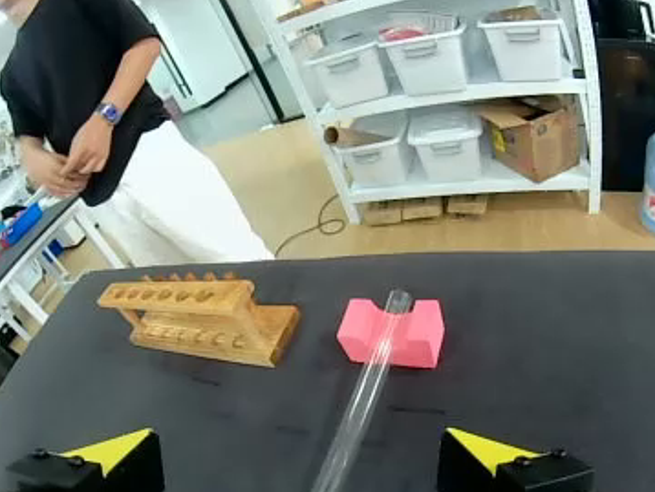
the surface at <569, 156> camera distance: 133 cm.
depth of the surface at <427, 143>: 145 cm.
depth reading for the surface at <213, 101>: 430 cm.
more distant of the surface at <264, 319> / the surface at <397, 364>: The surface at <264, 319>.
